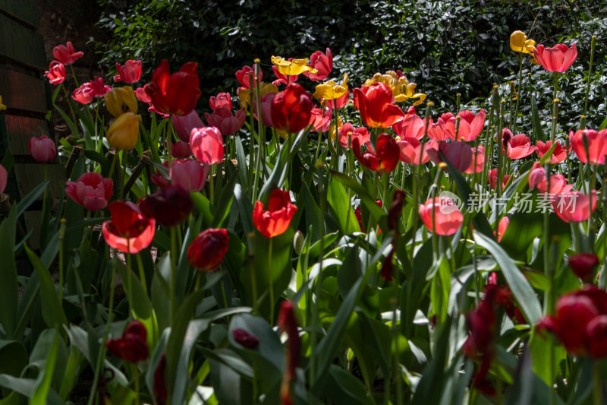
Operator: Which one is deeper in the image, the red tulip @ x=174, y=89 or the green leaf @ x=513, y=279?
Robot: red tulip
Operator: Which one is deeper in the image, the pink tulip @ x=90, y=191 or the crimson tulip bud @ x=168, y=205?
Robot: pink tulip
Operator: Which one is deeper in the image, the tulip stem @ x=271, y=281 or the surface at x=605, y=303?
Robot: tulip stem @ x=271, y=281
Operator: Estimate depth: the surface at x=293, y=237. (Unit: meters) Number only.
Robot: 1.435
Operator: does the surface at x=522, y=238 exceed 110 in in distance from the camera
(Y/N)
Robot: N
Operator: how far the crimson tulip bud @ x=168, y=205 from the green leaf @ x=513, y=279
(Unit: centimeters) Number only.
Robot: 44.6
